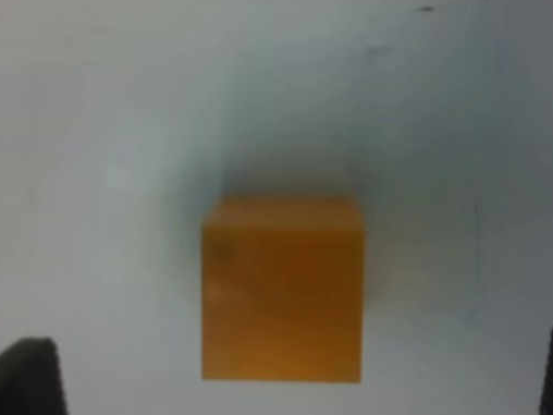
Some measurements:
Prompt: Which object has the greater depth, the orange cube near (283, 288) or the point at (203, 86)?
a) the point at (203, 86)
b) the orange cube near (283, 288)
Response: a

Prompt: What's the straight distance from the orange cube near (283, 288) over to the point at (203, 86)?
a) 131 mm
b) 67 mm
c) 35 mm
Response: b

Prompt: Distance of the point at (106, 288) relative to the point at (226, 108)?
a) 65 mm
b) 118 mm
Response: a

Prompt: Find the distance between the point at (501, 273) and the camera.
a) 130 mm
b) 85 mm
c) 197 mm
Response: c

Prompt: What is the true 3D distance from the point at (45, 78) to the point at (501, 273)?
a) 91 mm
b) 145 mm
c) 57 mm
d) 36 mm
Response: b

Prompt: Depth of the point at (226, 108) from the viewer?
a) 507 mm
b) 312 mm
c) 192 mm
d) 118 mm
Response: c

Prompt: How far is the point at (8, 111) from me, looking through this camera?
a) 1368 mm
b) 714 mm
c) 194 mm
d) 372 mm
Response: c

Prompt: How far away from the viewer does the point at (106, 288) sit?
a) 201 mm
b) 934 mm
c) 93 mm
d) 433 mm
Response: a

